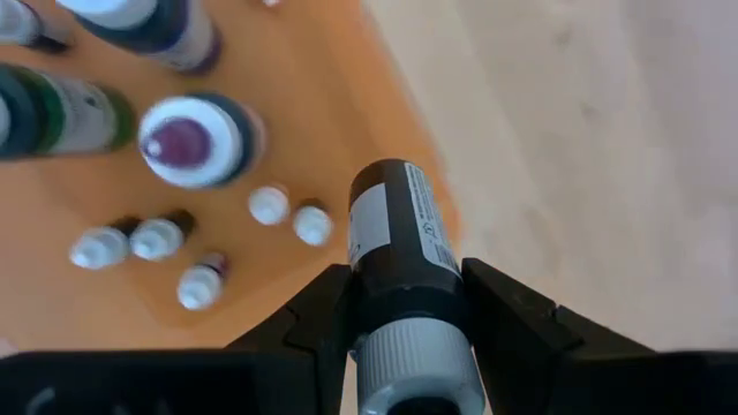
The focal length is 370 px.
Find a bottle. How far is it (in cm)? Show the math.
Pixel: (65, 115)
Endpoints: (66, 78), (66, 153)
Apparent size = 153 - 78 = 75 px
Actual size: about 3.0 cm
Depth = focal length * actual size / apparent size = 370 * 3.0 / 75 = 14.8 cm
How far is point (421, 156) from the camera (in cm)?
22.4
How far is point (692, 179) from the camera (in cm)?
25.9
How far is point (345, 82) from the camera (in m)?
0.21
